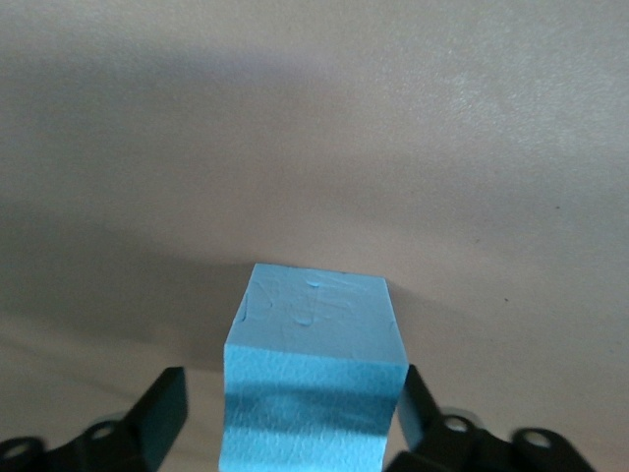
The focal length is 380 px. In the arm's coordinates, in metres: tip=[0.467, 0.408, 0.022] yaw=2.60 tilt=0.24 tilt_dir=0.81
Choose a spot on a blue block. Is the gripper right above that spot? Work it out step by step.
Blue block: at (313, 378)
Spot straight below the gripper: (291, 376)
Error right in the image ≈ 0.011 m
Error up in the image ≈ 0.030 m
Image right, in the arm's axes = (cos(yaw), sin(yaw)) = (cos(2.60), sin(2.60)) = (-0.857, 0.516)
Image up, in the arm's axes = (-sin(yaw), cos(yaw)) = (-0.516, -0.857)
Move = error right · image right + error up · image up = 0.011 · (-0.857, 0.516) + 0.030 · (-0.516, -0.857) = (-0.025, -0.020) m
Goal = tip + move = (0.467, 0.408) + (-0.025, -0.020) = (0.442, 0.388) m
Length of the move = √((-0.025)² + (-0.020)²) = 0.032 m
Lined up (within 0.02 m)? 0.032 ≥ 0.02, so no
